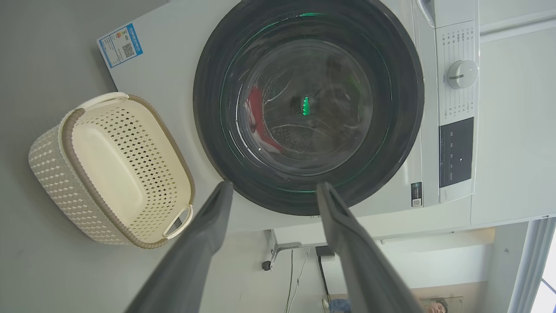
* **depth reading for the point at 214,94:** 0.460 m
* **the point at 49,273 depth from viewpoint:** 0.353 m
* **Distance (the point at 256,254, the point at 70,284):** 1.002 m
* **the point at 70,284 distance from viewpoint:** 0.381 m
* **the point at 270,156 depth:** 0.549 m
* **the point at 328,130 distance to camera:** 0.514 m
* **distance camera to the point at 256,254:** 1.298 m
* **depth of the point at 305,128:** 0.533 m
